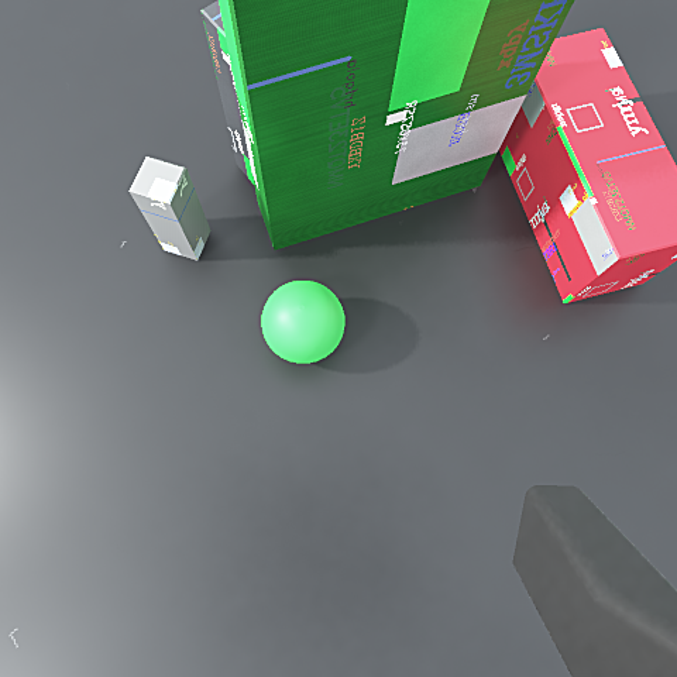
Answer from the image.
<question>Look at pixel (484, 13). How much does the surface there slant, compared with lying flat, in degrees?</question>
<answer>90</answer>
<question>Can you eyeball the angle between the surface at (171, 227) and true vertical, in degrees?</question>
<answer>0</answer>
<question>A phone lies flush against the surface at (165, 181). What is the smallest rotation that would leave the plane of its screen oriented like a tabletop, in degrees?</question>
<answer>0</answer>
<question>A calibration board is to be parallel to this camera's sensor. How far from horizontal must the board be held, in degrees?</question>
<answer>17</answer>
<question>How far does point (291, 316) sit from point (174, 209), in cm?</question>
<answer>7.1</answer>
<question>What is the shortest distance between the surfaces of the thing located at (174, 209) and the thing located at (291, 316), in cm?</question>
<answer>5.1</answer>
